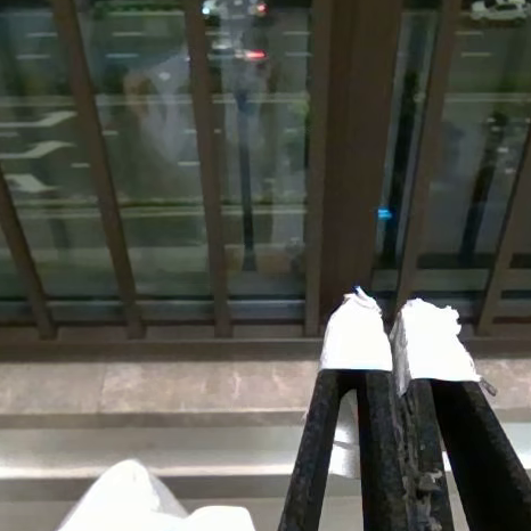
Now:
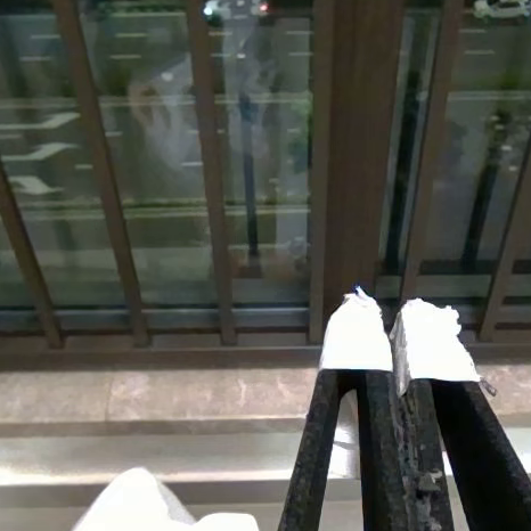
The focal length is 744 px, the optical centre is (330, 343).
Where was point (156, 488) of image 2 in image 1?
[149, 481]
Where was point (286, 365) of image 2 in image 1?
[282, 358]
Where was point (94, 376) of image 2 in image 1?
[86, 368]
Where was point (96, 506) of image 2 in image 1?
[87, 499]
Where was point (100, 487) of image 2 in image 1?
[91, 480]
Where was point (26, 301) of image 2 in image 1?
[19, 292]
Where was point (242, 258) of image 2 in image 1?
[238, 255]
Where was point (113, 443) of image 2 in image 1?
[105, 436]
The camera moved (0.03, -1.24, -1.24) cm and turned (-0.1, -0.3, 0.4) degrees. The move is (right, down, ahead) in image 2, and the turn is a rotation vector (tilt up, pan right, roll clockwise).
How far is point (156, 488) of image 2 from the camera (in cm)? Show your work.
In image 1: (149, 481)
Lens distortion: small
With the camera's turn undone = (149, 481) rotated by (0.1, 0.3, -0.4) degrees = (154, 481)
Parallax in y = 481 - 488 = -7 px, too small to triangulate
Depth by eye ≈ 92.4 cm
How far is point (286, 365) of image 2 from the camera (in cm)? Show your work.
In image 1: (282, 358)
Lens distortion: small
With the camera's turn undone = (282, 358) rotated by (0.1, 0.3, -0.4) degrees = (286, 357)
Parallax in y = 357 - 365 = -8 px, too small to triangulate
Depth by eye ≈ 110.9 cm
